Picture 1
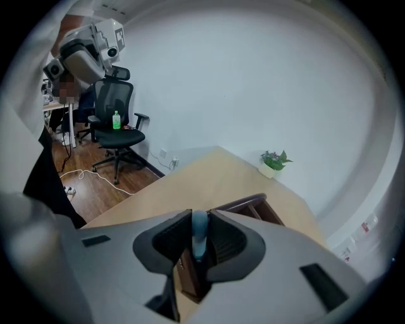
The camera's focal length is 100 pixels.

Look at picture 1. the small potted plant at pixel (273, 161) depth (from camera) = 568 mm
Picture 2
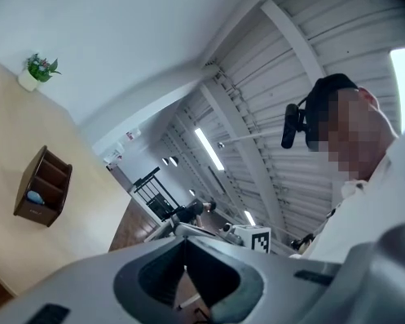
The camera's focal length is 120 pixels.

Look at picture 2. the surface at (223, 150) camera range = 3575 mm
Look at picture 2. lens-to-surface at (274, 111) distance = 1755 mm
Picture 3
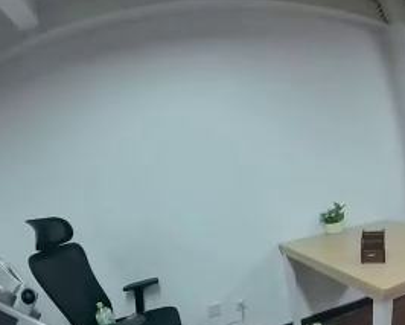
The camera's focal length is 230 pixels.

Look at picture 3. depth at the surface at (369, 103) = 1692 mm
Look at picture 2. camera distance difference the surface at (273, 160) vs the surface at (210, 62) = 532 mm
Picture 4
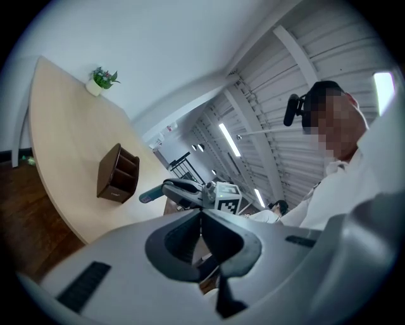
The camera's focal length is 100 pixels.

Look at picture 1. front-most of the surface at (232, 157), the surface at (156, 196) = The surface at (156, 196)
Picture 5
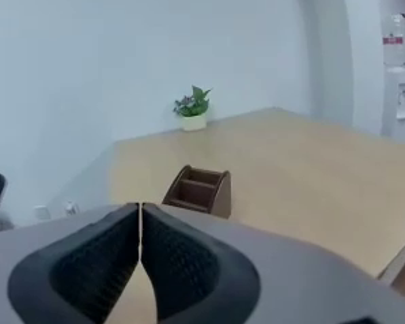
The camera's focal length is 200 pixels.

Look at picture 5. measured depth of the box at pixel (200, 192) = 421 mm
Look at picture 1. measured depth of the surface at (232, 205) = 117 mm
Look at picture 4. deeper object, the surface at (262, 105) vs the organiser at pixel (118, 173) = The surface at (262, 105)
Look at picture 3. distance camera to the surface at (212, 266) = 1397 mm
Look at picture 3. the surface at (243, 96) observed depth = 1634 mm
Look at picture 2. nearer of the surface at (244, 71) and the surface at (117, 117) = The surface at (117, 117)
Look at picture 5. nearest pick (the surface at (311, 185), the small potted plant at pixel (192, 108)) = The surface at (311, 185)
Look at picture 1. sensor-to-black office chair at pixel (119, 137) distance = 756 mm
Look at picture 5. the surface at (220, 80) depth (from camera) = 1083 mm
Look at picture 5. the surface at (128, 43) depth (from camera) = 817 mm
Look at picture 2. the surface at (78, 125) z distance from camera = 952 mm
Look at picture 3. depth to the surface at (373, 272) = 625 mm
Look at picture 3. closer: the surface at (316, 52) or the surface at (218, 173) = The surface at (218, 173)
